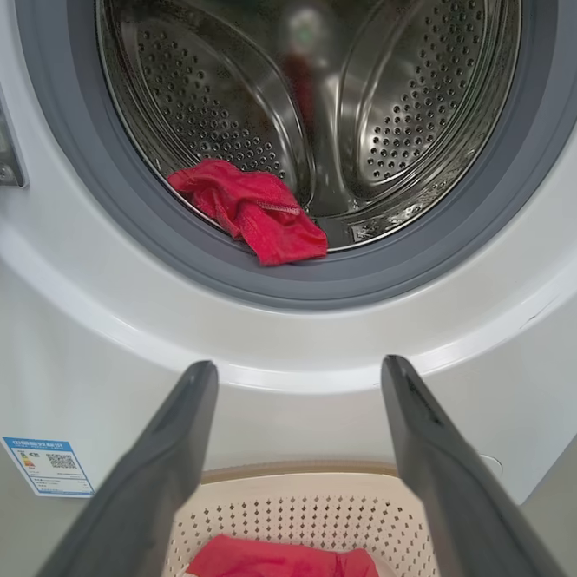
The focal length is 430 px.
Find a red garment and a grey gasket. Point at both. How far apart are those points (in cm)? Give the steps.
Red garment: at (245, 199), depth ~ 35.6 cm
Grey gasket: at (376, 272), depth ~ 31.3 cm
Gap in the image plane ~ 12.0 cm
Depth gap = 35.6 - 31.3 = 4.3 cm
Total distance = sqrt(gap in the image plane**2 + depth gap**2) = sqrt(12.0**2 + 4.3**2) = 12.7 cm
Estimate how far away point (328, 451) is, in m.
0.410
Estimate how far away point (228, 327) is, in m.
0.337
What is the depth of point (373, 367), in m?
0.361
